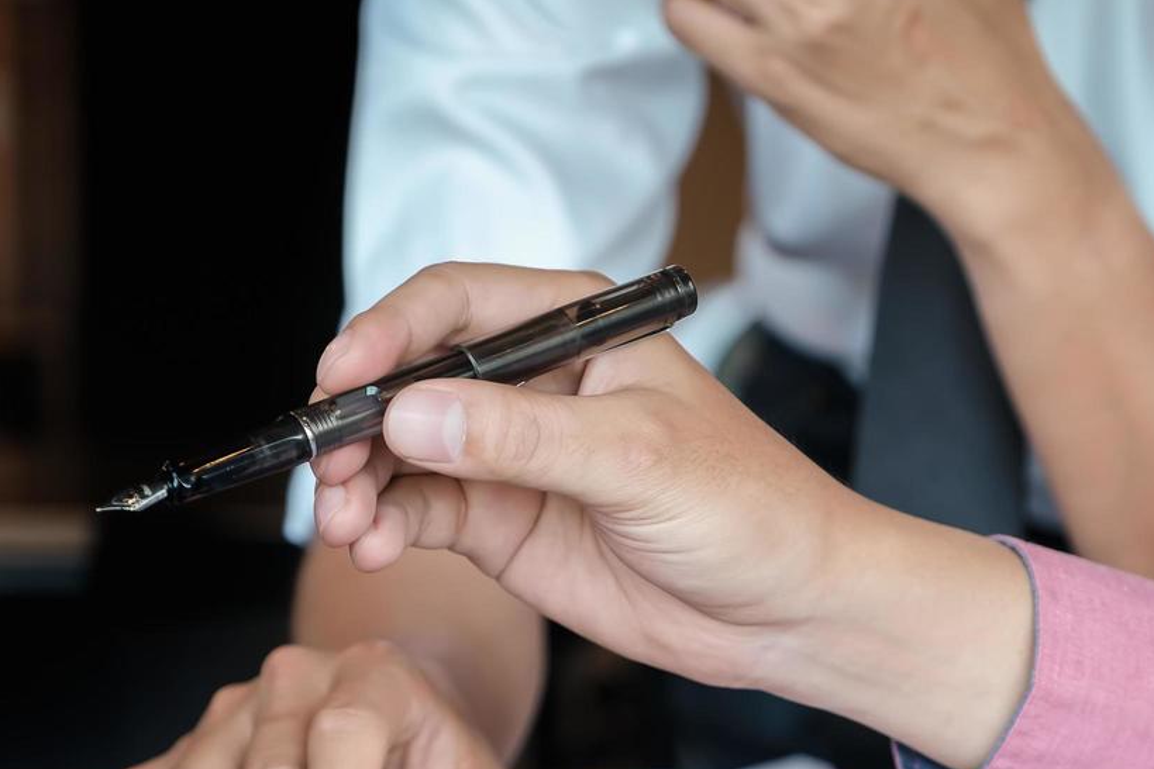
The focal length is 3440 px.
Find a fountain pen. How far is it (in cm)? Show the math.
Position in the image: (468, 358)
Opposite edges: (99, 507), (691, 283)
Span in pixels = sqrt((691 - 99)^2 + (507 - 283)^2) = 633 px
Real span ≈ 13.0 cm
Depth = focal length * real span / span in pixels = 3440 * 13.0 / 633 = 70.6 cm
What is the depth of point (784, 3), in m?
0.922
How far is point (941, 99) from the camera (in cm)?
93.9
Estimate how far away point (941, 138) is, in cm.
94.4
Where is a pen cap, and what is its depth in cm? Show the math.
Position in the image: (584, 327)
Opposite edges: (471, 366), (693, 288)
Span in pixels = sqrt((693 - 471)^2 + (366 - 288)^2) = 235 px
Real span ≈ 4.8 cm
Depth = focal length * real span / span in pixels = 3440 * 4.8 / 235 = 70.3 cm
